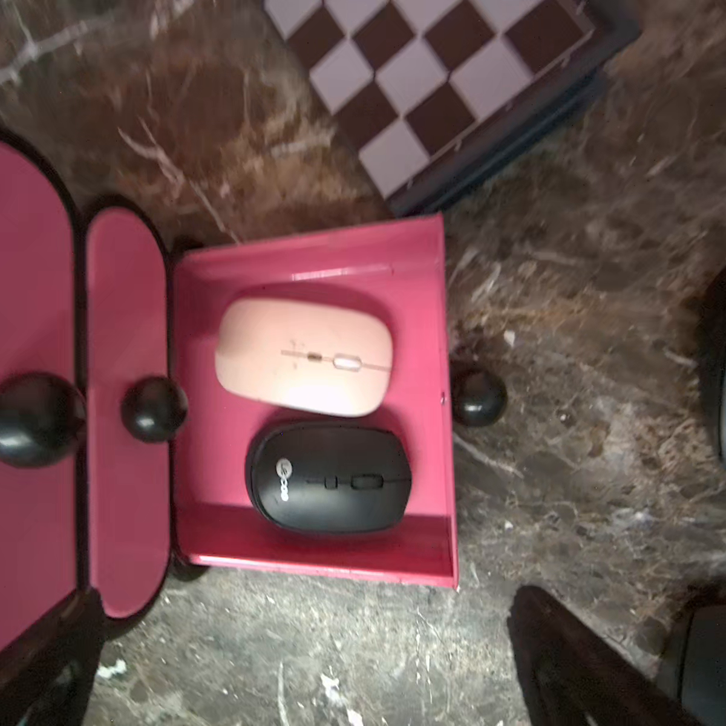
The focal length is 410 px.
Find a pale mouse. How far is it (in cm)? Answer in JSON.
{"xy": [306, 356], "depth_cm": 23.2}
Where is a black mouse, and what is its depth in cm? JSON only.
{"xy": [327, 475], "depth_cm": 22.5}
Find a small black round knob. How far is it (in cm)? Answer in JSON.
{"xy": [36, 412], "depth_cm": 13.1}
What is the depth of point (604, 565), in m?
0.21
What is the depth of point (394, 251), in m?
0.23
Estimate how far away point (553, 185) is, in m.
0.22
